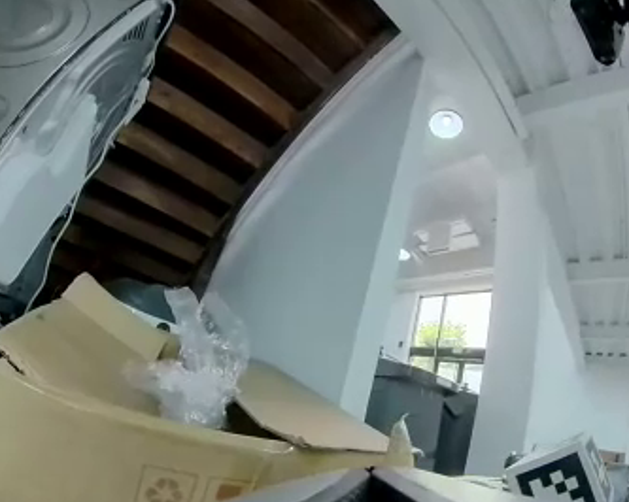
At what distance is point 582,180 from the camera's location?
64.71 inches

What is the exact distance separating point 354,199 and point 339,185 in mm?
178

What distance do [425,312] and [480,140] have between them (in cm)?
267.2

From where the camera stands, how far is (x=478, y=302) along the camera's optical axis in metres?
3.34

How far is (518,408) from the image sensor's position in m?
0.89

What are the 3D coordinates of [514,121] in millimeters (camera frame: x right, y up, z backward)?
(1055, 785, -1365)

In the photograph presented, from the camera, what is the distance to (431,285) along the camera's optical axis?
3590 millimetres

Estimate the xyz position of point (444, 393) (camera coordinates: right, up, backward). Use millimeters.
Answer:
(546, -583, -1005)

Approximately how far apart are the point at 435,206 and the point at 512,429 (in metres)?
2.58

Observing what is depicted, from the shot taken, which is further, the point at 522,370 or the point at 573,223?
the point at 573,223

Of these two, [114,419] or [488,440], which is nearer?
[114,419]

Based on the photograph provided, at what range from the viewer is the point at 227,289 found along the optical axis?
5.744 ft

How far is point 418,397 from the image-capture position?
2.977 ft

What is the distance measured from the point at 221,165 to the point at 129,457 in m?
1.76

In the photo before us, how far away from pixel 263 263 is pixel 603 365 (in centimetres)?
604.0

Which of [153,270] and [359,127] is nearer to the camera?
[359,127]

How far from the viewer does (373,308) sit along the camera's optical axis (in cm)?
71.6

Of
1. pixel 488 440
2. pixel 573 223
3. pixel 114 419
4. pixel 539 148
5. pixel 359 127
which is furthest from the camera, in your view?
pixel 573 223

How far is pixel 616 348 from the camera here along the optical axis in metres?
3.12

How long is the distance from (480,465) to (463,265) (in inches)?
110.14

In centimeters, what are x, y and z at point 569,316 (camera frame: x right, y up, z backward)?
(328.6, -65.1, -276.9)

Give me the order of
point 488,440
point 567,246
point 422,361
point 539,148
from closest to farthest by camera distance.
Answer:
point 488,440 → point 539,148 → point 567,246 → point 422,361

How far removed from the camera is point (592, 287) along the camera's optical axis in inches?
99.38
